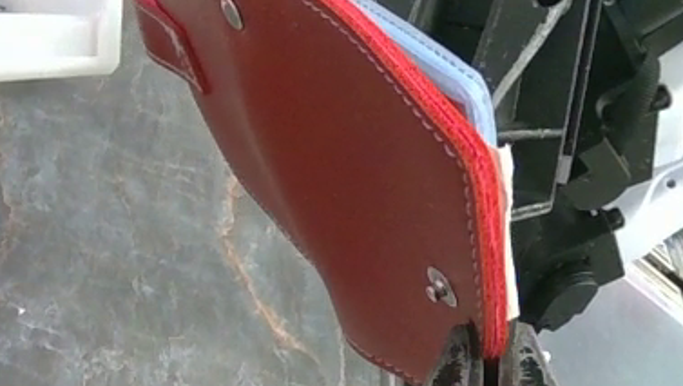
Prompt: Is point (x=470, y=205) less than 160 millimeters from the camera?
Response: Yes

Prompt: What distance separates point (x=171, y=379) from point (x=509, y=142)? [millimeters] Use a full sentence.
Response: The 3D distance between point (x=171, y=379) and point (x=509, y=142) comes to 217 millimeters.

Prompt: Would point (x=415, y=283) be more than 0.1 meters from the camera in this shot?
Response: Yes

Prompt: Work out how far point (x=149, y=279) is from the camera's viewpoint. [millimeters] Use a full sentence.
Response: The range from the camera to point (x=149, y=279) is 403 millimeters.

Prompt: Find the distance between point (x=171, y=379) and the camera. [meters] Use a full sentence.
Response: The depth of point (x=171, y=379) is 0.373 meters.

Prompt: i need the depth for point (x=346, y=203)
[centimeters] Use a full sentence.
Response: Point (x=346, y=203) sits 15.8 centimeters from the camera.

